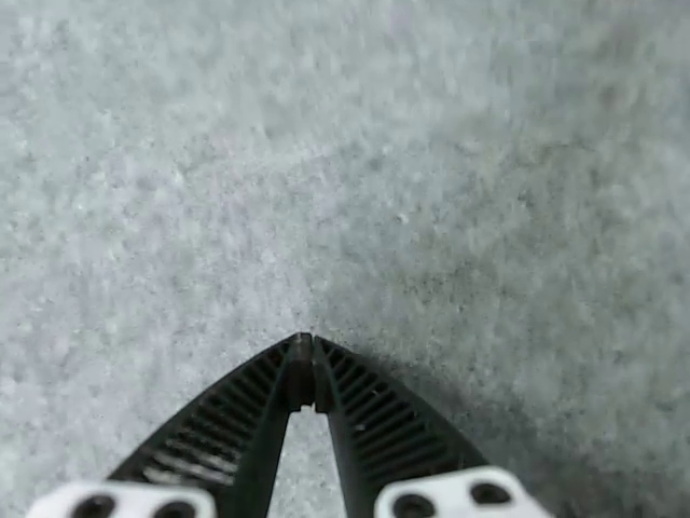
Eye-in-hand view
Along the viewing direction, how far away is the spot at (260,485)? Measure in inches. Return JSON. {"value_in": 3.5}
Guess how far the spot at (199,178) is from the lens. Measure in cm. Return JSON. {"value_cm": 14.8}
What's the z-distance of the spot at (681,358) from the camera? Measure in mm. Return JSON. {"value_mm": 116}
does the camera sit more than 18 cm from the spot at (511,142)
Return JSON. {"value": false}
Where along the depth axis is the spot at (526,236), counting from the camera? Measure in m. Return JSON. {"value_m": 0.126}
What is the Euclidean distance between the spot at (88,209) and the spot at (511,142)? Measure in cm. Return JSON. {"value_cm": 12.8}
